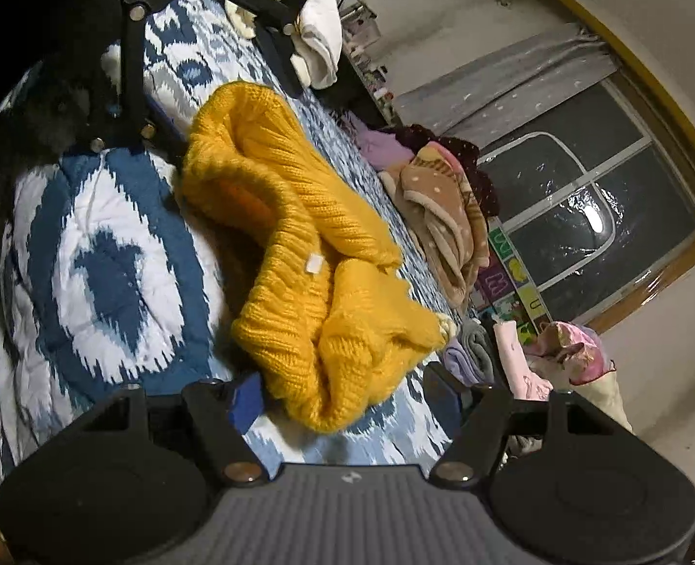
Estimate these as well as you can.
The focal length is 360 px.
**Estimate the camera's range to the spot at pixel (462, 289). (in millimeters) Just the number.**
1304

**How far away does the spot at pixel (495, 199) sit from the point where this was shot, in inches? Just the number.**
58.5

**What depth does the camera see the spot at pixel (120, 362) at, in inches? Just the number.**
4.2

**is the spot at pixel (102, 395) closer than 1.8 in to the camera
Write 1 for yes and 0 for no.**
0

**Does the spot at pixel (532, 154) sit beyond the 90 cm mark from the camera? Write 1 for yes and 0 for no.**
1

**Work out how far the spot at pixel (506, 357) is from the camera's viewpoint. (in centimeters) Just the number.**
49.3

